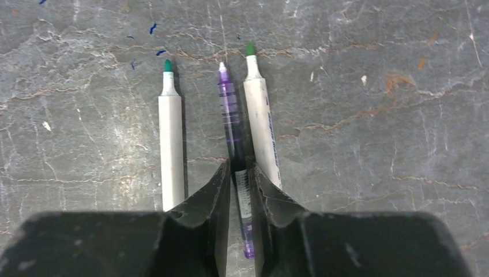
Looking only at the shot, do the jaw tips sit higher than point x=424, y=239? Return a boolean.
True.

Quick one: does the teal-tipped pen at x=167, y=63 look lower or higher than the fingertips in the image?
Higher.

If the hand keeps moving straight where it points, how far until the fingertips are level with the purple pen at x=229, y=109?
2.3 centimetres.

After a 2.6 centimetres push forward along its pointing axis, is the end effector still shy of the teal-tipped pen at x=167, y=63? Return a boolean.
True

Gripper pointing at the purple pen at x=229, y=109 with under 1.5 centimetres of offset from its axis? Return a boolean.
False

